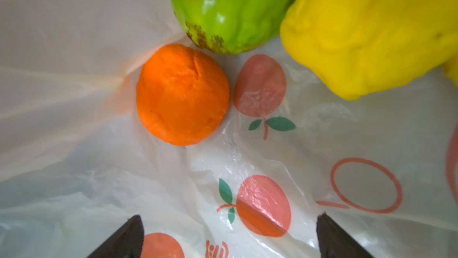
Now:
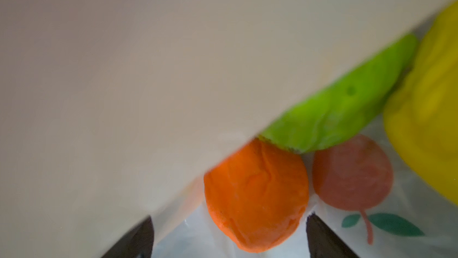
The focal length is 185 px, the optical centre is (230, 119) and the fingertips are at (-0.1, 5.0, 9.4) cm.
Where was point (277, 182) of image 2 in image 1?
[203, 80]
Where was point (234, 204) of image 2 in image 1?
[163, 99]
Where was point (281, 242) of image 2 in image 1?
[201, 139]
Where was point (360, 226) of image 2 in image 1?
[260, 128]
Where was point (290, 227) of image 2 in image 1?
[209, 125]
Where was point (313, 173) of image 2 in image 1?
[235, 89]
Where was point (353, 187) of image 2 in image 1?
[259, 97]
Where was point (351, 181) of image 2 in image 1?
[258, 94]
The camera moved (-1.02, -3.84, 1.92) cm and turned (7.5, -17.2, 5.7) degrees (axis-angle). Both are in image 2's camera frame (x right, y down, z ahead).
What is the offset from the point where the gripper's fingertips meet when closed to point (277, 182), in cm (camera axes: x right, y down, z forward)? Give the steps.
Same point in image 1: (203, 80)
Lens distortion: small, but non-square pixels can throw off triangulation
Depth by eye: about 9.7 cm
Right of the camera: about 2.5 cm
Down from the camera: about 3.1 cm
Offset = (right, down, depth) - fingertips = (2.5, 3.1, 9.7) - (-0.1, 5.0, 9.4) = (2.6, -1.9, 0.3) cm
Is that point where the fingertips would close? maybe
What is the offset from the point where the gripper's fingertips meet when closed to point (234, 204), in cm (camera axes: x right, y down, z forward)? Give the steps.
Same point in image 1: (163, 99)
Lens distortion: small, but non-square pixels can throw off triangulation
Depth by eye: about 10.4 cm
Right of the camera: about 0.3 cm
Down from the camera: about 4.5 cm
Offset = (right, down, depth) - fingertips = (0.3, 4.5, 10.4) - (-0.1, 5.0, 9.4) = (0.4, -0.5, 1.0) cm
Is that point where the fingertips would close? maybe
